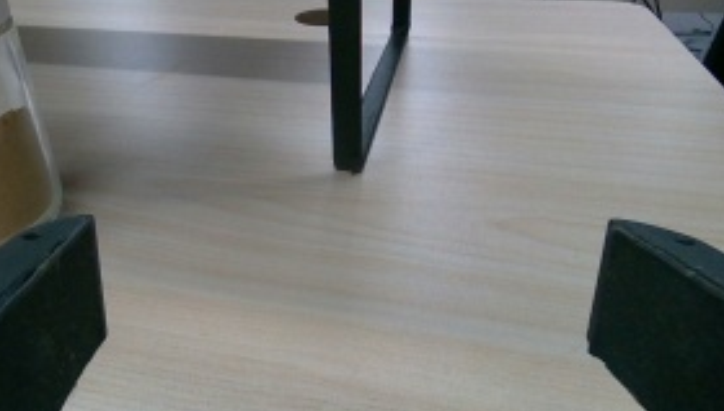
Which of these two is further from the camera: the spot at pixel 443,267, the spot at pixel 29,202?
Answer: The spot at pixel 443,267
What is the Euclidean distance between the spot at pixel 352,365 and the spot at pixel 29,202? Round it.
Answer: 0.11m
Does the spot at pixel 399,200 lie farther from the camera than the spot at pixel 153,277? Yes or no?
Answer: Yes
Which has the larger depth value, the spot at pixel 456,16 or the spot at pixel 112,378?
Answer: The spot at pixel 456,16
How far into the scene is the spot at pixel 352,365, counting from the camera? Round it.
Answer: 0.15m
